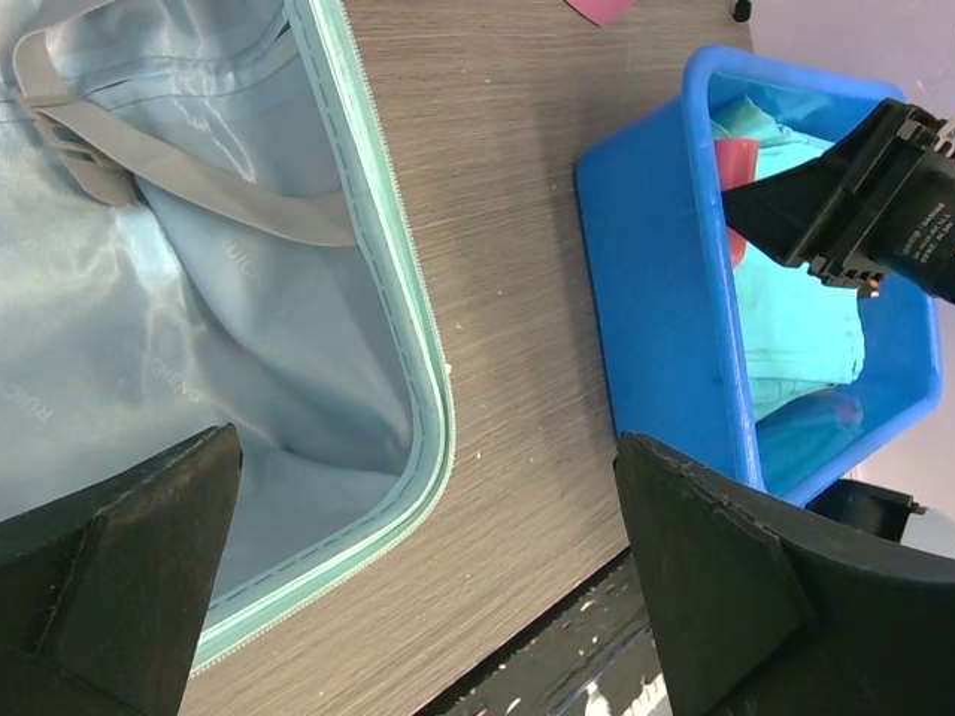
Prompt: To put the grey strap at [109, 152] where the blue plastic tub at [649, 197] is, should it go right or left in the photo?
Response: right

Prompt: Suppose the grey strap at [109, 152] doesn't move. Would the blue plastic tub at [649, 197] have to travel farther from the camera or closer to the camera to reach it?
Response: closer

